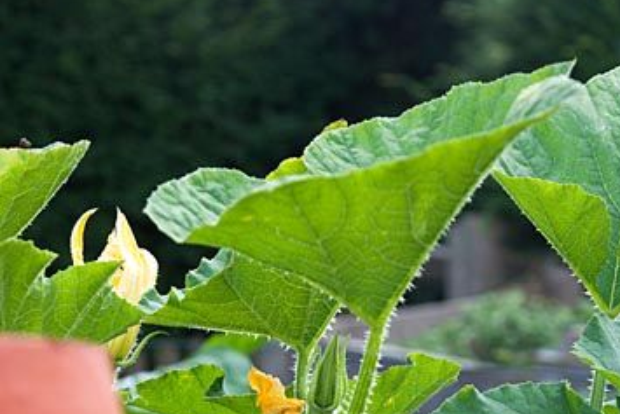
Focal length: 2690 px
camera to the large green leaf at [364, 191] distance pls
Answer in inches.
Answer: Close to 62.5 inches.
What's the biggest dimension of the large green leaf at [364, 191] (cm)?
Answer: around 26.1 centimetres
